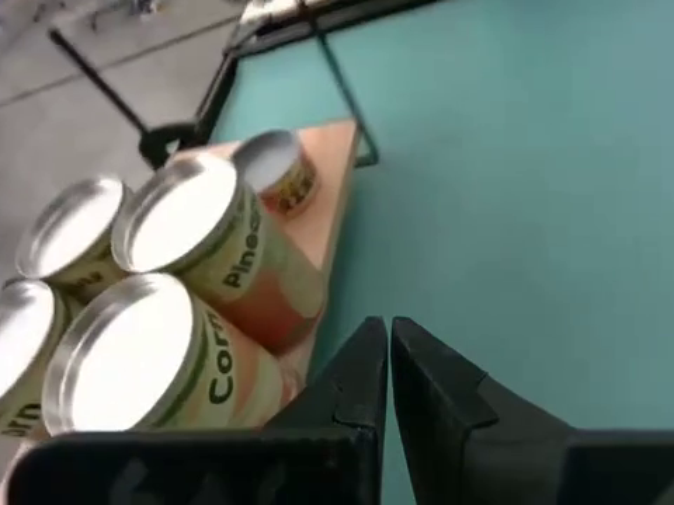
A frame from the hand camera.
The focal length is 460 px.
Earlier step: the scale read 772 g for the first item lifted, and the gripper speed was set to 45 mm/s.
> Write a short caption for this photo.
Food cans on a board beside a robot gripper
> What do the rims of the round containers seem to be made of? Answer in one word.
Metal
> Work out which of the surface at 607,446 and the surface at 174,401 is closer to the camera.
surface at 607,446
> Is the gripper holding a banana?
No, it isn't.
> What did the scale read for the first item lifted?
772 g
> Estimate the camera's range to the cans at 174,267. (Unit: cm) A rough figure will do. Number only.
19
